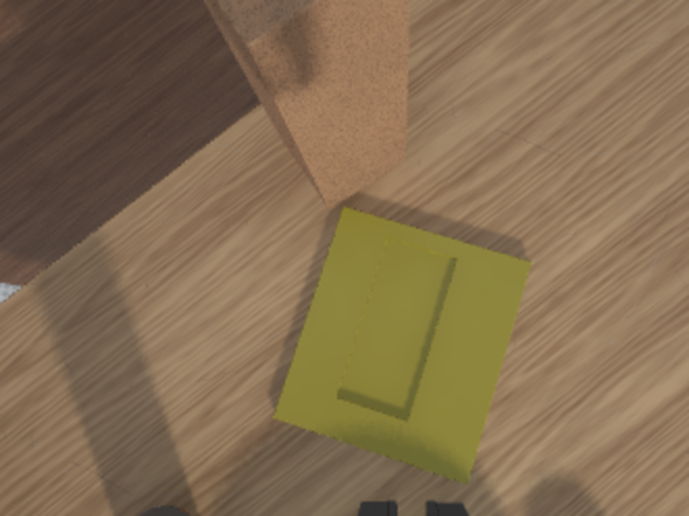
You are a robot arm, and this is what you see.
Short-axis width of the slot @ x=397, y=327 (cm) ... 4.8
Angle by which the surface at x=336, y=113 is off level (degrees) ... 90
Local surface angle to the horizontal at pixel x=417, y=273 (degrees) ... 0
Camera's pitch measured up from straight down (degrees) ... 11
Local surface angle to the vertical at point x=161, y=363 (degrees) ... 90
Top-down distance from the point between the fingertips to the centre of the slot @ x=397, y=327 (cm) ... 6.0
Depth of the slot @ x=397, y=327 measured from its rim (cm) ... 0.4
